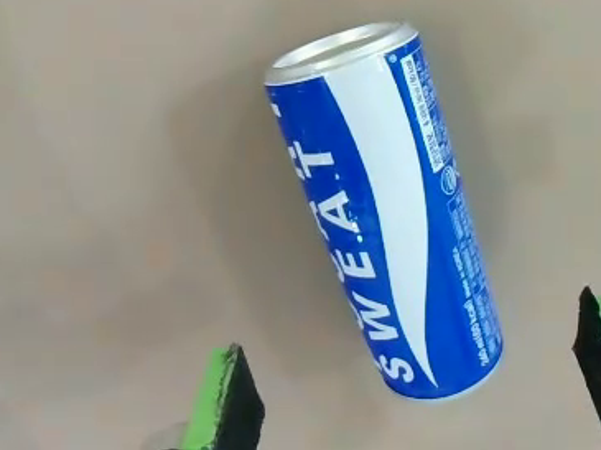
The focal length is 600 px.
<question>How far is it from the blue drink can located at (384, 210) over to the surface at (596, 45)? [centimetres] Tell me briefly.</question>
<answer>approx 11.8 centimeters</answer>
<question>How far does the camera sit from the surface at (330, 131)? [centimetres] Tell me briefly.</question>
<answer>Around 16.8 centimeters.</answer>
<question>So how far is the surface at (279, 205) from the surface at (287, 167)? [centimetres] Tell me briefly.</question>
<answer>It comes to 1.6 centimeters.</answer>
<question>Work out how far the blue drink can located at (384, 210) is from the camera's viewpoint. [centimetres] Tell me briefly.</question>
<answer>It's about 17.7 centimeters away.</answer>
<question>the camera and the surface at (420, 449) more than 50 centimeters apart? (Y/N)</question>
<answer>N.</answer>
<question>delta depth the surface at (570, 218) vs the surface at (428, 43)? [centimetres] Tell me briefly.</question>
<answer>The surface at (570, 218) is 3.2 centimeters farther back.</answer>
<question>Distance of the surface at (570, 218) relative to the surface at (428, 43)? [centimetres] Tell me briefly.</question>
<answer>approx 10.0 centimeters</answer>
